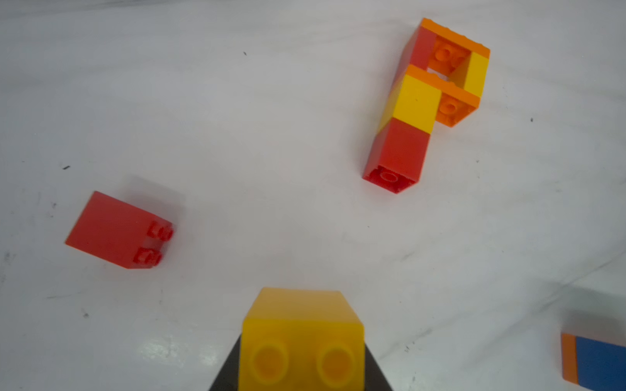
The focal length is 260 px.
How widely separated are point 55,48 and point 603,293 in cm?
48.2

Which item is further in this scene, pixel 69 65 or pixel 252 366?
pixel 69 65

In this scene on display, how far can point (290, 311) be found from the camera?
0.245 feet

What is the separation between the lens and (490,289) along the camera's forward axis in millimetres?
212

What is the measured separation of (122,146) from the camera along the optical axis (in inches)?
7.32

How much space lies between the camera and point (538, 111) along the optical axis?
0.865 feet

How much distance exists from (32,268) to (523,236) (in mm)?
366

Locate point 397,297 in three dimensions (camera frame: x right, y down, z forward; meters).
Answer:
(0.062, 0.071, 0.197)

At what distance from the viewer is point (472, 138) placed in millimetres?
243

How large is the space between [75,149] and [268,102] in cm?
14.5

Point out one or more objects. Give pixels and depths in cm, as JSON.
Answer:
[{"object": "yellow brick", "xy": [301, 358], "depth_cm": 6.4}]

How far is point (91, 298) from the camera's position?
161 mm

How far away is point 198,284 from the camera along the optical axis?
0.572 feet

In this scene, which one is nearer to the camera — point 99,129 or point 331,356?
point 331,356

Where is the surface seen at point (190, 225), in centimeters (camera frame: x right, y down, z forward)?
(-8.8, 2.0, 18.2)

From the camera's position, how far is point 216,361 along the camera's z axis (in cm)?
16.6

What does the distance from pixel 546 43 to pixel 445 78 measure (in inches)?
5.34

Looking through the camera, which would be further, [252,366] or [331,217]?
[331,217]
